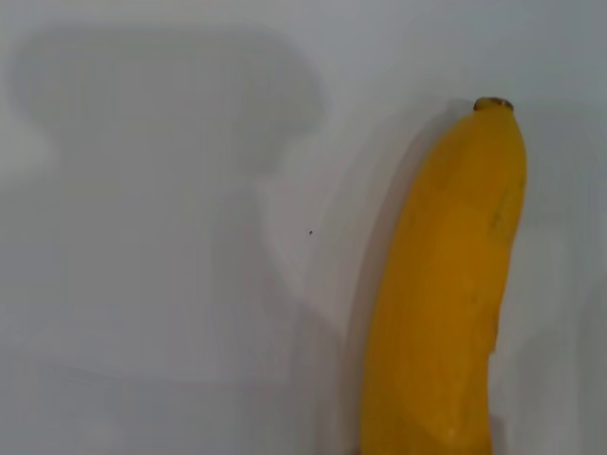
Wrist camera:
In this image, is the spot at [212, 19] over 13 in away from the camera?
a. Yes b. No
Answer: b
